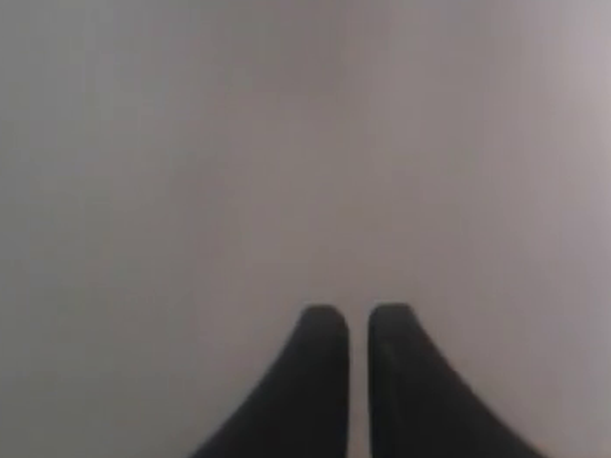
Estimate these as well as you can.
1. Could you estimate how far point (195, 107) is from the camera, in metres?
~0.768 metres.
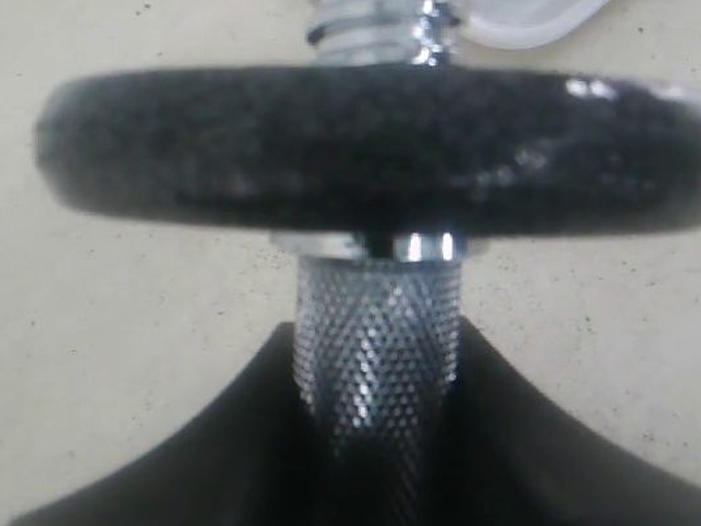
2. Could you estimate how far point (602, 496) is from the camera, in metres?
~0.065 metres.
